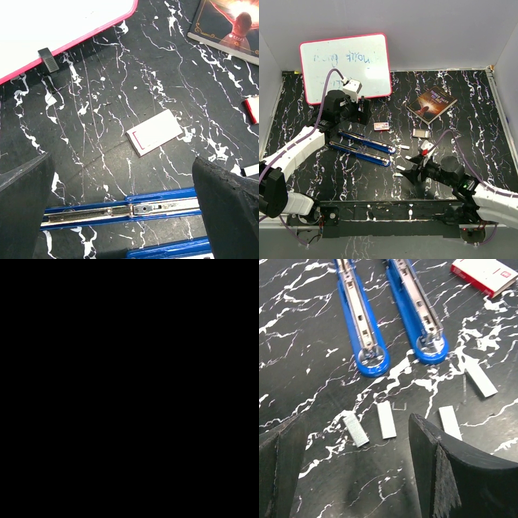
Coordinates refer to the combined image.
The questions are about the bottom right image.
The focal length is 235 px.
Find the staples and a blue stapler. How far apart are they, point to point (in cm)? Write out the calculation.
Staples: at (386, 419), depth ≈ 22.4 cm
Blue stapler: at (361, 318), depth ≈ 25.6 cm
Difference in the image plane ≈ 11.0 cm
Depth difference = 25.6 - 22.4 = 3.2 cm
Straight-line distance = sqrt(difference in the image plane^2 + depth difference^2) = sqrt(11.0^2 + 3.2^2) = 11.5 cm
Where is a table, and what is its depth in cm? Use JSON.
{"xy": [275, 340], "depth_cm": 29.5}
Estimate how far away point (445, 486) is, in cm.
8.0
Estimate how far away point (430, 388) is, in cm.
23.9
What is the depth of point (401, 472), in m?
0.209
